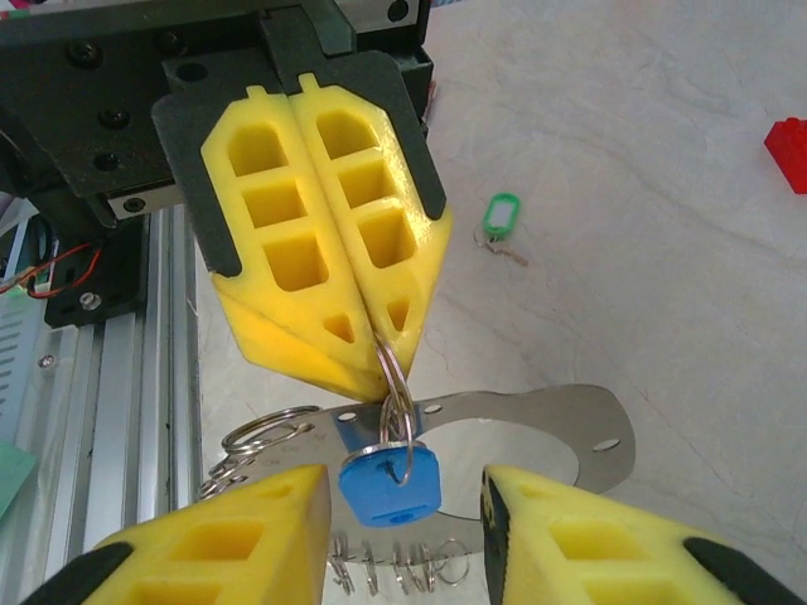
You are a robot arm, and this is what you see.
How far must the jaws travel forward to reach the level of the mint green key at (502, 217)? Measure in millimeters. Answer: 294 mm
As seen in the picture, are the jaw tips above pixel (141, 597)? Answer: yes
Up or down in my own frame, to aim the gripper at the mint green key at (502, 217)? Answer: down
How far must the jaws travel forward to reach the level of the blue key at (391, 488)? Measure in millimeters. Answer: 8 mm
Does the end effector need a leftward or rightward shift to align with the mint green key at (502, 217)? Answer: right
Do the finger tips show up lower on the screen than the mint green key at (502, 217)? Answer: yes
